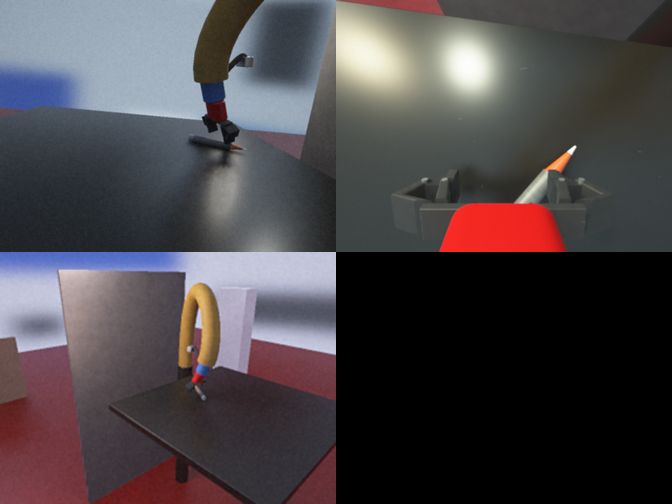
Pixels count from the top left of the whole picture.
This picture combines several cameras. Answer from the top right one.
As far as I can tell, the spot at pixel (544, 120) is 19 cm from the camera.
Depth comparison of the spot at pixel (653, 25) and the spot at pixel (403, 31): the farther is the spot at pixel (653, 25).
The distance from the camera to the spot at pixel (555, 35) is 21 cm.
The actual distance between the spot at pixel (653, 25) and the spot at pixel (403, 31) is close to 36 cm.
The segment joining the spot at pixel (467, 107) and the spot at pixel (544, 120) has a length of 8 cm.
The camera sees the spot at pixel (450, 26) at a depth of 21 cm.
The spot at pixel (555, 35) and the spot at pixel (450, 26) are 12 cm apart.
